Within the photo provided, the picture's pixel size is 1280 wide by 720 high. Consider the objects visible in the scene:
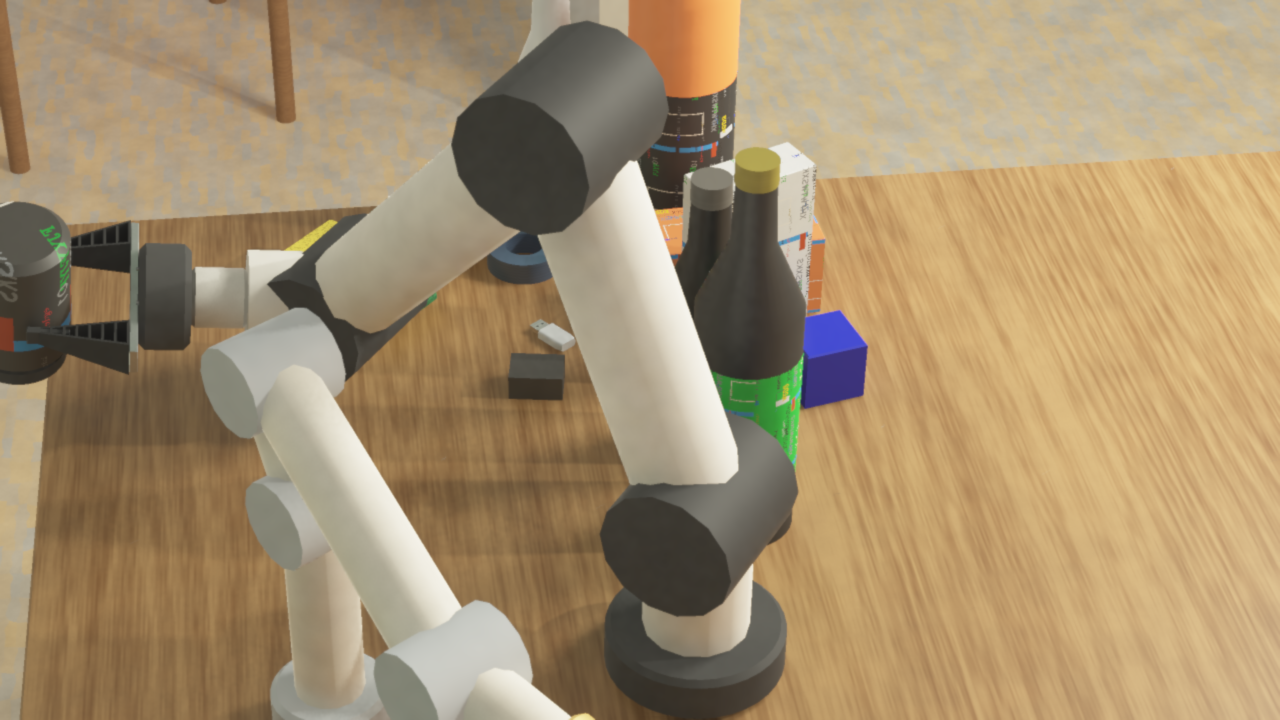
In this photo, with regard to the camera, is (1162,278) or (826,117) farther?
(826,117)

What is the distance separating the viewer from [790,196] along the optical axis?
188.6 centimetres

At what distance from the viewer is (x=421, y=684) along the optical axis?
1.333 meters

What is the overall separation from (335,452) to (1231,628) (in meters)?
0.662

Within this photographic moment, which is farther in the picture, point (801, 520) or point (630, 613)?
point (801, 520)

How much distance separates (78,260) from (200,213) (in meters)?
1.566

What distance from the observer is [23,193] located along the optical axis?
3450 millimetres

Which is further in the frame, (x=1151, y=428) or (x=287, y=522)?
(x=1151, y=428)

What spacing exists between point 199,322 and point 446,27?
6.747ft

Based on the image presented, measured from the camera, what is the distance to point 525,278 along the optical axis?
2051mm

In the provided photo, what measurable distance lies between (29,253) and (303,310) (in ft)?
1.144

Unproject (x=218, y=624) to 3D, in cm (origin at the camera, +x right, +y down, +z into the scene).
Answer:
(-28.7, 18.0, 172.1)

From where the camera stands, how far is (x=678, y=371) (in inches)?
61.03

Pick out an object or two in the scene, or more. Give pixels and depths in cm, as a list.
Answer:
- block (536, 376): 192.0 cm

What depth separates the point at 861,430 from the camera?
75.06 inches

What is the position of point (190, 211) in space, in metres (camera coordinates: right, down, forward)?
(-0.608, -0.201, 3.421)

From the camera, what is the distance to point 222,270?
1850 mm

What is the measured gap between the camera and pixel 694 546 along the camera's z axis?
1572mm
